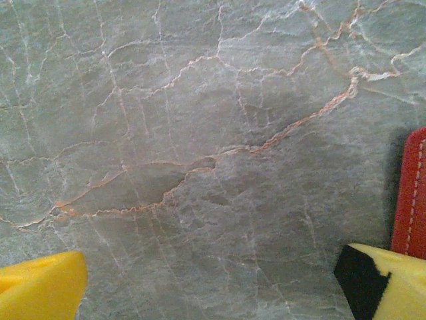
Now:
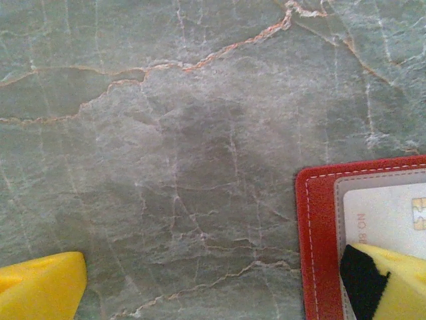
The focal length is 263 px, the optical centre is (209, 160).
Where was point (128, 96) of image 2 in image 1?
[203, 182]
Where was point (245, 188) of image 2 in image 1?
[326, 258]
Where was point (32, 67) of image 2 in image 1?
[122, 166]
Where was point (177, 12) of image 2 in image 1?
[238, 100]
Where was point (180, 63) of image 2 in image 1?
[247, 147]
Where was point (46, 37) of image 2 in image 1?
[131, 141]
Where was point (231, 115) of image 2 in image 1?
[304, 190]
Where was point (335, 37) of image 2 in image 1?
[413, 96]
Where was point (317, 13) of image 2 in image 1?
[388, 74]
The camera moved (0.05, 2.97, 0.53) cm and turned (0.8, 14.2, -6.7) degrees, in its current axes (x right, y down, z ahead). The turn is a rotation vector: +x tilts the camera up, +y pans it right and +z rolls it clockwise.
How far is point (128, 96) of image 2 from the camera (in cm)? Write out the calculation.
Same point in image 1: (203, 182)
Lens distortion: small
With the camera's turn undone = (203, 182) rotated by (-0.8, -14.2, 6.7) degrees = (133, 182)
Shift in y = 182 − 96 = 86 px
Pixels from centre = 182 − 160 = 22 px
Depth = (focal length × move down − pixels from centre × move ahead) ÷ shift = (263 × 2.97 − 22 × 0.53) ÷ 86 = (781.11 − 11.66) ÷ 86 = 769.45 ÷ 86 = 8.9 cm
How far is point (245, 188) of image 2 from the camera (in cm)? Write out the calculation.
Same point in image 1: (326, 258)
Lens distortion: small
With the camera's turn undone = (326, 258) rotated by (-0.8, -14.2, 6.7) degrees = (244, 264)
Shift in y = 264 − 188 = 76 px
Pixels from centre = 264 − 160 = 104 px
Depth = (focal length × move down − pixels from centre × move ahead) ÷ shift = (263 × 2.97 − 104 × 0.53) ÷ 76 = (781.11 − 55.12) ÷ 76 = 725.99 ÷ 76 = 9.6 cm
